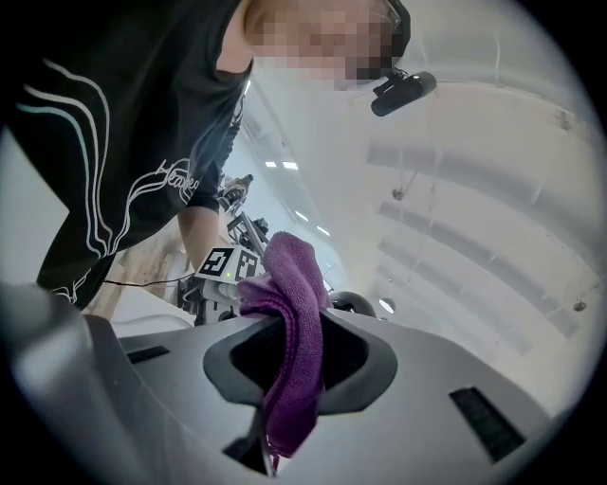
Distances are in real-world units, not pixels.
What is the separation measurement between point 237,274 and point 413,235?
423.2 cm

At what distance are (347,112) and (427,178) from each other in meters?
1.869

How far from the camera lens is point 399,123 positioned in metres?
1.610

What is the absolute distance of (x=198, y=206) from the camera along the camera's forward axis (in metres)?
0.286

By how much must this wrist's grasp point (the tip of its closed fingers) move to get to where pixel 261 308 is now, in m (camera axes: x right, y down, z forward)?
(-0.021, -0.008, -0.019)

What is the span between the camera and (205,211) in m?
0.296

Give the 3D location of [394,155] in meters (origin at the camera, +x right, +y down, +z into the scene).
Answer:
(1.673, -1.551, 2.172)

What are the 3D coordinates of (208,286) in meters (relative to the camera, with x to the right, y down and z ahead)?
(-0.131, 0.065, 0.171)

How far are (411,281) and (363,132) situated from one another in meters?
4.669

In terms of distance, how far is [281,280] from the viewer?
0.090 m

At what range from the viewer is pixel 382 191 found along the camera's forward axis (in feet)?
10.187

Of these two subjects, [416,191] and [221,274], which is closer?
[221,274]

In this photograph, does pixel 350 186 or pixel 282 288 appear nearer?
pixel 282 288

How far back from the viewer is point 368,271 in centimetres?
570.1

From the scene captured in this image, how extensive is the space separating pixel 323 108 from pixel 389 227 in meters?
3.455

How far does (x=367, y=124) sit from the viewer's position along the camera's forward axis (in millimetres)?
2058

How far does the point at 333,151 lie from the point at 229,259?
2.922m

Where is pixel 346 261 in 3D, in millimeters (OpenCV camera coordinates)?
(1487, 780, 4803)

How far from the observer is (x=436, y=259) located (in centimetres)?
287.7

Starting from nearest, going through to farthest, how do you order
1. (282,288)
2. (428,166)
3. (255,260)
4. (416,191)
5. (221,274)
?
(282,288), (221,274), (255,260), (428,166), (416,191)

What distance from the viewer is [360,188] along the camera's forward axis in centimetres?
321.1

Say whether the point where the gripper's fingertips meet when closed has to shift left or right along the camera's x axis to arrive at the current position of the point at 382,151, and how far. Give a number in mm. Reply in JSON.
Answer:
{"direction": "right", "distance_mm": 1523}

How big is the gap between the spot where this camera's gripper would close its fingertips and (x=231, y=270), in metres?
0.125

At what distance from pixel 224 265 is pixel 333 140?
2926 mm

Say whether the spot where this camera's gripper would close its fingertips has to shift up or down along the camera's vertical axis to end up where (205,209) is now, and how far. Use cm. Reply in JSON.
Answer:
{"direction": "up", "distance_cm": 12.3}

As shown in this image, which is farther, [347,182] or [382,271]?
[382,271]

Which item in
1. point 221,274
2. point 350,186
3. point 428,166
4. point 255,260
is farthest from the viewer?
point 350,186
